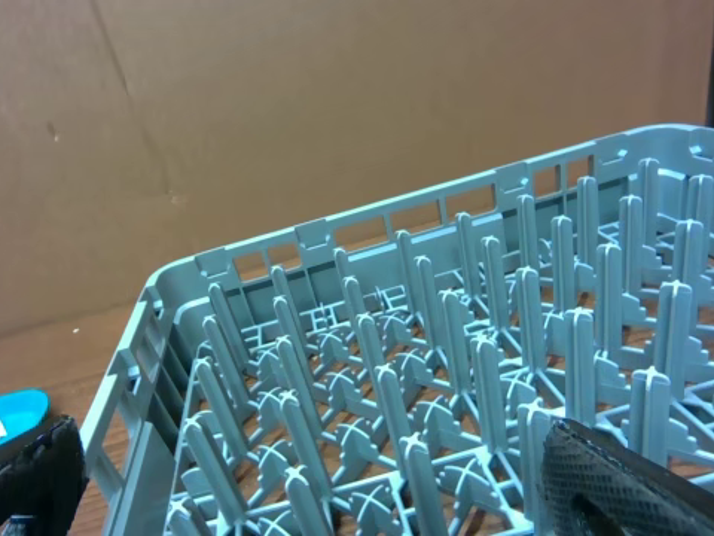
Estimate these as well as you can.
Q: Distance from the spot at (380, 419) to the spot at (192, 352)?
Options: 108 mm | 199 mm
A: 199 mm
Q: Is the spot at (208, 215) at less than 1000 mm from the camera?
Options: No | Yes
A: Yes
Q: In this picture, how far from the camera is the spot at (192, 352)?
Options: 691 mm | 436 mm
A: 436 mm
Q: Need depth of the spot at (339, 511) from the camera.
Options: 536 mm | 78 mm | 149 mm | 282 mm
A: 282 mm
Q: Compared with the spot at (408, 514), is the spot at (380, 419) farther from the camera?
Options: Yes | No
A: Yes
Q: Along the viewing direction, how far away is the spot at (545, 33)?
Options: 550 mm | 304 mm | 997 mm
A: 550 mm
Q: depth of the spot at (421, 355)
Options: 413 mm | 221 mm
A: 413 mm
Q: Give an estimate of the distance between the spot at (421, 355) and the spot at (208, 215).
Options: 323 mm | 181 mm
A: 323 mm
